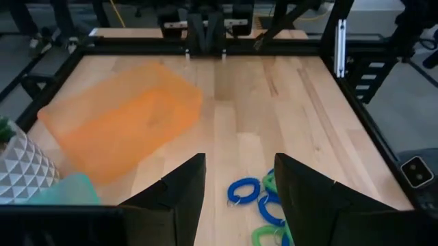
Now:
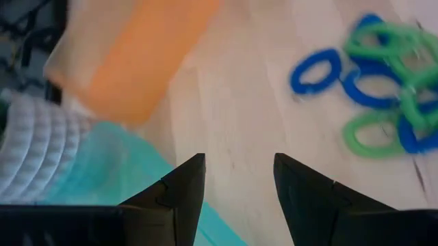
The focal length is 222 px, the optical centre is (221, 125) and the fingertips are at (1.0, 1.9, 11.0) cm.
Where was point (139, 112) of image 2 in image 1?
[105, 175]
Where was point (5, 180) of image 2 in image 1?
out of view
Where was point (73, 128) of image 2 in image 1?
[44, 169]
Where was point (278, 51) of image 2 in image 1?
[225, 168]
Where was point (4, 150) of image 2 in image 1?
out of view
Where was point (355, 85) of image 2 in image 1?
[264, 206]
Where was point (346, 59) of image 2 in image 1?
[263, 187]
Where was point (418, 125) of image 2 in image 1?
[292, 242]
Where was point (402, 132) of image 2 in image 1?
[283, 243]
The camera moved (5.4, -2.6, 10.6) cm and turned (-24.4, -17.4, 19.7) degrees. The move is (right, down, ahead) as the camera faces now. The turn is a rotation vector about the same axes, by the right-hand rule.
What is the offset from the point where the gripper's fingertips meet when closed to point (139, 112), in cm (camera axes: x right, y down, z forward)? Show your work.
Same point in image 1: (105, 175)
Lens distortion: small
With the camera's turn undone = (105, 175) rotated by (24.4, 17.4, -19.7) degrees = (188, 101)
Disparity in x = 188 - 139 = 49 px
Pixels from centre = 188 - 221 = -33 px
Depth = (focal length * move right - pixels from centre * move ahead) / disparity = (222 * 5.4 - (-33) * 10.6) / 49 = (1198.8 - (-349.8)) / 49 = 1548.6 / 49 = 31.6 cm
Right of the camera = (x - centre x) * depth / focal length = (139 - 221) * 31.6 / 222 = -11.7 cm
Down from the camera = (y - centre y) * depth / focal length = (112 - 125) * 31.6 / 222 = -1.9 cm
Offset = (right, down, depth) - fingertips = (-11.7, -1.9, 31.6) - (1.0, 1.9, 11.0) = (-12.7, -3.8, 20.6) cm
If I closed now, would that point be between the fingertips? no
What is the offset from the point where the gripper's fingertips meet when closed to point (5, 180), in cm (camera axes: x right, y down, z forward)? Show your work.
Same point in image 1: out of view, so can't triangulate
Estimated depth: about 22.7 cm
Right of the camera = (x - centre x) * depth / focal length = (5 - 221) * 22.7 / 222 = -22.1 cm
Down from the camera = (y - centre y) * depth / focal length = (180 - 125) * 22.7 / 222 = 5.6 cm
Offset = (right, down, depth) - fingertips = (-22.1, 5.6, 22.7) - (1.0, 1.9, 11.0) = (-23.1, 3.7, 11.7) cm
If I closed now, would that point be between the fingertips? no
